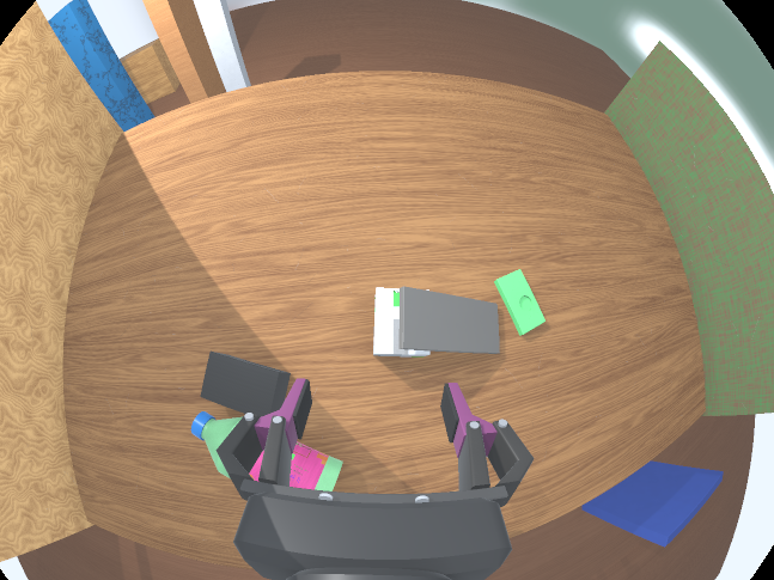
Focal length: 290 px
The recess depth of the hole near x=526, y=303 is 0.4cm.
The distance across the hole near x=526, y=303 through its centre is 2.1cm.
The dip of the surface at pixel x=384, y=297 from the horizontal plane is 0°.
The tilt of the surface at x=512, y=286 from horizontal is 0°.
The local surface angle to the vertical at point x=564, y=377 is 90°.
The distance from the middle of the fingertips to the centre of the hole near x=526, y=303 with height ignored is 21.7cm.
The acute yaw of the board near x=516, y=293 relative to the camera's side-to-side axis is 66°.
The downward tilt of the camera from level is 72°.
